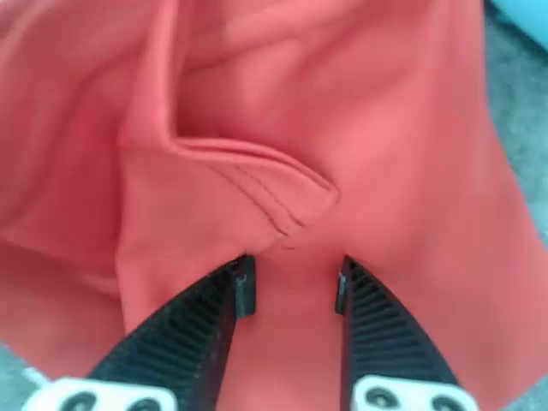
the spot at pixel (189, 354) distance from lens: 8.9 cm.
lens-to-spot at pixel (7, 26) distance: 9.8 cm.
viewer distance to the spot at pixel (108, 110): 11.6 cm.
